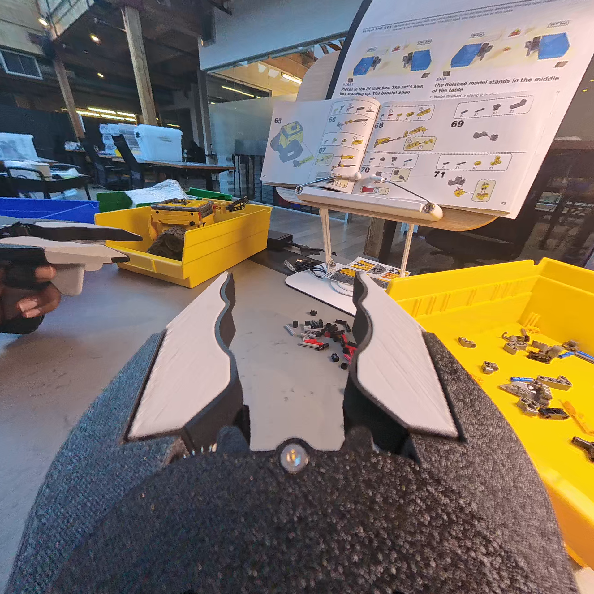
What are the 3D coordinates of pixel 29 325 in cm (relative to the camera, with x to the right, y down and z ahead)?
(-31.7, 3.4, 29.5)

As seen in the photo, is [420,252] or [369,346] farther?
[420,252]

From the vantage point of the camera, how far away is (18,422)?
21.0 cm

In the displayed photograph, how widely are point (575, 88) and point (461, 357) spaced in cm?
29.8

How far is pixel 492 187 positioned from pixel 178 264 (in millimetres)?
427

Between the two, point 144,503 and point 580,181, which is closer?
point 144,503

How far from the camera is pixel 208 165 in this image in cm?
314.0

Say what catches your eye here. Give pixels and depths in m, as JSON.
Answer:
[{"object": "yellow bin", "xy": [466, 282], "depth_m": 0.302}]

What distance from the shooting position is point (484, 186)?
0.912 feet

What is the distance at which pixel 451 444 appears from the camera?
58 millimetres

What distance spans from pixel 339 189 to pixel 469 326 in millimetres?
261

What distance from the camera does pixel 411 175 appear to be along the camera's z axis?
318 mm

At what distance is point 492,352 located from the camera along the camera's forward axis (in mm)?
317

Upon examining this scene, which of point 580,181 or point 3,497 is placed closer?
point 3,497

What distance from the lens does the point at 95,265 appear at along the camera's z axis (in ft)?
0.989

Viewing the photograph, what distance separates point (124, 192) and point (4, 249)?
57.6 centimetres

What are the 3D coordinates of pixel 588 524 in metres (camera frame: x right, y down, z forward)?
(0.149, 0.116, 0.127)

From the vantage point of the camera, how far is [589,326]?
0.317 metres
